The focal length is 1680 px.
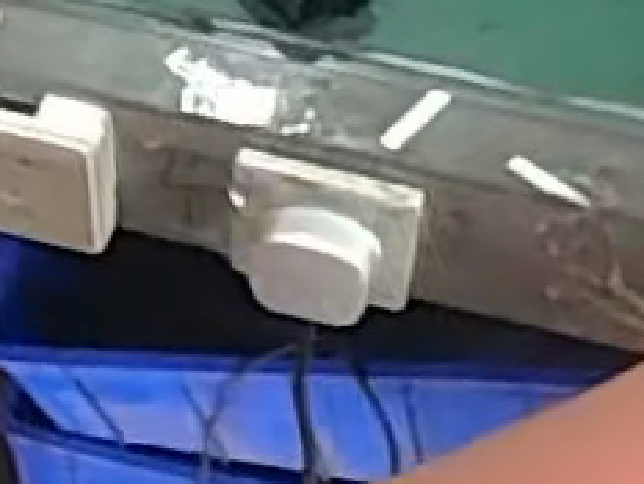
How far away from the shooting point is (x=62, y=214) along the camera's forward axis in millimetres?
776

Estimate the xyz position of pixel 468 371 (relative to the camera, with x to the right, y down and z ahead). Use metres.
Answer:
(0.094, 0.083, 1.082)

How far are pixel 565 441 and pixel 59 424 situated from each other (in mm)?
874

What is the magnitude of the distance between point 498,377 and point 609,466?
0.681 m

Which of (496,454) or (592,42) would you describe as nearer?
(496,454)

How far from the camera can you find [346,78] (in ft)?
2.491

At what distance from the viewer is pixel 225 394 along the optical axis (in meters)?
1.108

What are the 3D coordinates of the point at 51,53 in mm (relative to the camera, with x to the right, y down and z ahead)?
(-121, -84, 753)

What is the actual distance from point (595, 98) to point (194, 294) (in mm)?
414

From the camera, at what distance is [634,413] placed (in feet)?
1.343

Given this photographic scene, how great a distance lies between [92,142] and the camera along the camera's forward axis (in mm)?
738

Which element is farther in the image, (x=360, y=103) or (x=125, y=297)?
(x=125, y=297)

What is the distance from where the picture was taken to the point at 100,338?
3.619 feet

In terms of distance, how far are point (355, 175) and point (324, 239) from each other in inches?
1.26

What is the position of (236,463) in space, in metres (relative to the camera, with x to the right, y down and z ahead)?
(-0.063, 0.163, 1.238)

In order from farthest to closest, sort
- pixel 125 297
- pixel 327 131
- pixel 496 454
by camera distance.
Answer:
1. pixel 125 297
2. pixel 327 131
3. pixel 496 454

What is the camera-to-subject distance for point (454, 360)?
1080mm

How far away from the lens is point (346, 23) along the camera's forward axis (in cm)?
77.7

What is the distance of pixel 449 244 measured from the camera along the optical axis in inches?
29.62

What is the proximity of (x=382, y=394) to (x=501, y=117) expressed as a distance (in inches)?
16.07

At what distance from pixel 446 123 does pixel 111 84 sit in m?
0.149

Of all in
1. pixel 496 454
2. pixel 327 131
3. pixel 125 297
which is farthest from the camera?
pixel 125 297

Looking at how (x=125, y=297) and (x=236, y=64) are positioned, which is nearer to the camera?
(x=236, y=64)
